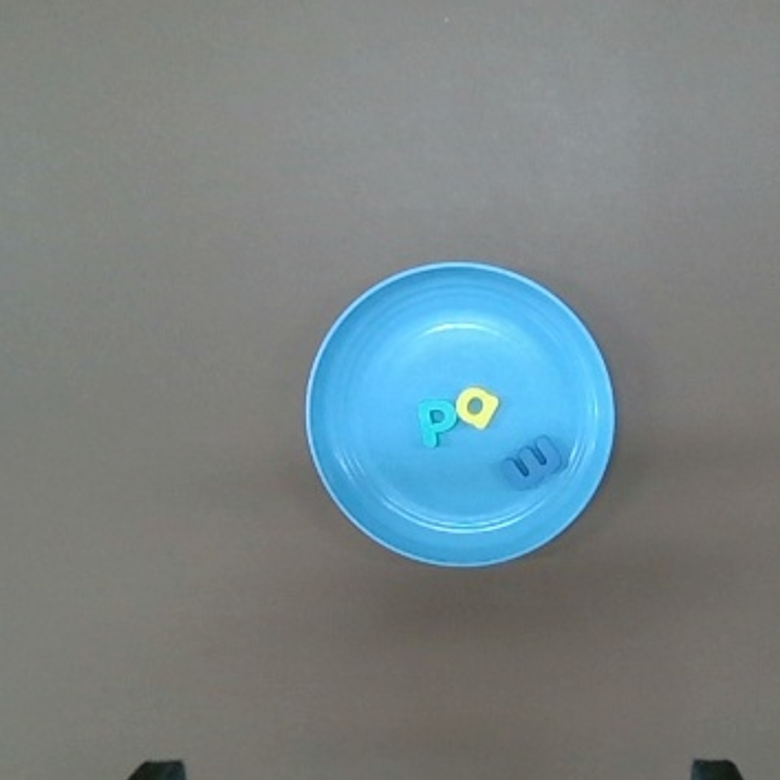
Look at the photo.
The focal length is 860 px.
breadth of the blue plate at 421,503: 20 centimeters
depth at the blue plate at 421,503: 58 centimeters
